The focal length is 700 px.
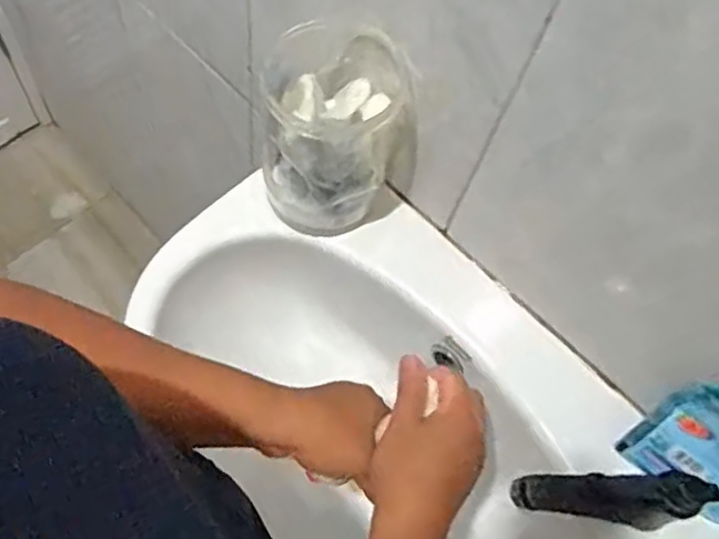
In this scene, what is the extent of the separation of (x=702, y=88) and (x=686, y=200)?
80 millimetres

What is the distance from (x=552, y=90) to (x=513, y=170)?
0.284ft

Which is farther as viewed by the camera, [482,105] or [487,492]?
[487,492]

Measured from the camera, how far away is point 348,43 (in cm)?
51.8

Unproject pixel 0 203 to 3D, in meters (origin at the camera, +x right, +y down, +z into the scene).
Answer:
(-0.792, -0.146, 1.445)

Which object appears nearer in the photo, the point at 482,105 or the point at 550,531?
the point at 482,105

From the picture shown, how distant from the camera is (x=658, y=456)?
52.1 centimetres

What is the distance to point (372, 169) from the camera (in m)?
0.505

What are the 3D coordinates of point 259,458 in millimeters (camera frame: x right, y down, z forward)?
(-86, 157, 577)

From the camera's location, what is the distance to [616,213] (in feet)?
1.507

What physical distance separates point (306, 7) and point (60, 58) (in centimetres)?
108.1

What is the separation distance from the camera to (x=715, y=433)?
0.495 meters

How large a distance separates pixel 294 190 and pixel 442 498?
25.5 centimetres

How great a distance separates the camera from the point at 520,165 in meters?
0.484

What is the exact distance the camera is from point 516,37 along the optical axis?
41.3 cm

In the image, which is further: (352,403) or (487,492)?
(487,492)

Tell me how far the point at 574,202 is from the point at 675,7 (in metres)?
0.159

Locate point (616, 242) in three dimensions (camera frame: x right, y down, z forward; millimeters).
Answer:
(160, -18, 479)

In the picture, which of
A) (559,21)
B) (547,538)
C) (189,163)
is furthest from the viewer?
(189,163)

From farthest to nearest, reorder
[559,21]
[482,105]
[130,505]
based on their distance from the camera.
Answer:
[482,105]
[559,21]
[130,505]

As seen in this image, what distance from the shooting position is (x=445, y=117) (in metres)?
0.493

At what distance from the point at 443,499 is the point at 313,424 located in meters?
0.088

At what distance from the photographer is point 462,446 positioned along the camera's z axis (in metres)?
0.454
